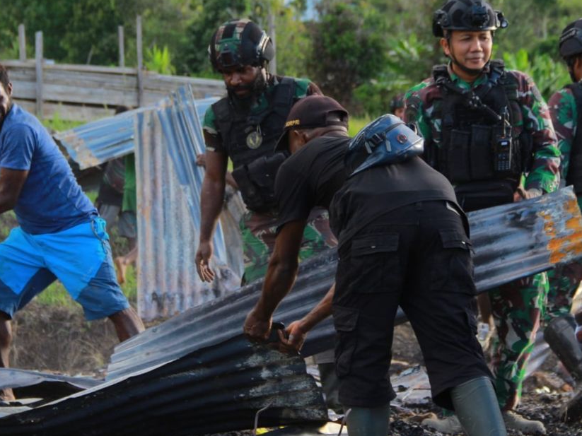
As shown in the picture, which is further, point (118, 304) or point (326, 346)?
point (118, 304)

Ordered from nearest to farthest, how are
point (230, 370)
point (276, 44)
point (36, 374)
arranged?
1. point (230, 370)
2. point (36, 374)
3. point (276, 44)

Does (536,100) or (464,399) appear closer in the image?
(464,399)

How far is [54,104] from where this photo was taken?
17.6 m

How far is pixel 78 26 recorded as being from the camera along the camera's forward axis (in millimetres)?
31512

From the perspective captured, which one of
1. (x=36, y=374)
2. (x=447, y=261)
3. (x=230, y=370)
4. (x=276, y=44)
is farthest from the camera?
(x=276, y=44)

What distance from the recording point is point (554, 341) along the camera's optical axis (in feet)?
18.9

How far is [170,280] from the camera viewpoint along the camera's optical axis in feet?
28.8

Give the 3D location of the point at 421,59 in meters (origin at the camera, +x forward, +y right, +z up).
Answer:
(22.76, 2.67, 3.25)

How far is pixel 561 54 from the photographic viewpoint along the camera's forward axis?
6221mm

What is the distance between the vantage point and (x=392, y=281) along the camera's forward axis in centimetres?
376

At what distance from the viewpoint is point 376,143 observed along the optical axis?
3.86 meters

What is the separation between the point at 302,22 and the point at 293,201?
26246mm

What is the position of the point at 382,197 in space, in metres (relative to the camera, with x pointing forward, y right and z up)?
(3.78, 0.31, 0.07)

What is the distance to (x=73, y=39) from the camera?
31388 millimetres

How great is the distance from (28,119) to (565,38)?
9.89ft

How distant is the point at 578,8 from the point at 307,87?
47891mm

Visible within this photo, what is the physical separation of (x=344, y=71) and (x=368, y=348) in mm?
22071

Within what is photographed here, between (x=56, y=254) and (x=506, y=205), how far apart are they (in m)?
2.58

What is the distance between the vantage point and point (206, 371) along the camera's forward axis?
4.52 m

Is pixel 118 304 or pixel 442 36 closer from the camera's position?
pixel 442 36

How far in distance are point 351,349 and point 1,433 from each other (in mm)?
1604

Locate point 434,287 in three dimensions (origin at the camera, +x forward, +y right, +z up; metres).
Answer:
(3.78, 0.49, -0.24)
